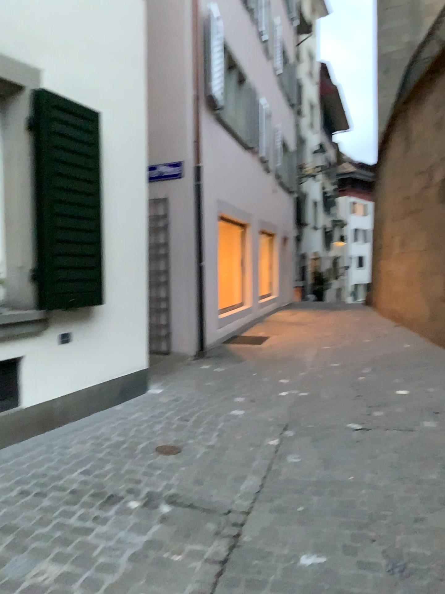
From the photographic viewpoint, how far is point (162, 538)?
7.66 ft

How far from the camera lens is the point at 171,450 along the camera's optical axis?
3.38m

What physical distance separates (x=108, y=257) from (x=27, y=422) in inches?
60.2

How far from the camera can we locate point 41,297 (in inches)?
138

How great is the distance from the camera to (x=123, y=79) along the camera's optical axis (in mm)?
4516

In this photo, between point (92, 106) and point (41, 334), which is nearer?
point (41, 334)

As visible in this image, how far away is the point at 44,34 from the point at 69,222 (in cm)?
136

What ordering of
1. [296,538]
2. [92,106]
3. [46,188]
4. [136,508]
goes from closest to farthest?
[296,538] → [136,508] → [46,188] → [92,106]

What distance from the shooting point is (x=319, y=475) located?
2.99 metres

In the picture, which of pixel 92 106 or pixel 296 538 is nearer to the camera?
pixel 296 538

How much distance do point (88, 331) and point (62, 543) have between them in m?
2.07

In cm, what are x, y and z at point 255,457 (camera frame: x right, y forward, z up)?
(22, 331, -112)

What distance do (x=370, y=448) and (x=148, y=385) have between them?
237 centimetres

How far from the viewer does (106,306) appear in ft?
14.2

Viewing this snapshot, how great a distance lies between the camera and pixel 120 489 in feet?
9.12

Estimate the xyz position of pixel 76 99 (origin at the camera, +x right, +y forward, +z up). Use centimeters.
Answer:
(-115, 392, 151)

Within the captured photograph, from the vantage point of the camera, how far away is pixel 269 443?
3.55 metres

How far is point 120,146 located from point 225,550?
3.46 metres

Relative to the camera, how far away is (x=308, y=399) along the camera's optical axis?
4.59 metres

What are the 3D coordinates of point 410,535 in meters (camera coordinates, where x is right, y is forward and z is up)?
(0.88, 2.29, -1.14)

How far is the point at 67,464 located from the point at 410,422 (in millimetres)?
2528

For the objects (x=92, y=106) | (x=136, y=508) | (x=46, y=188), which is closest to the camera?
(x=136, y=508)
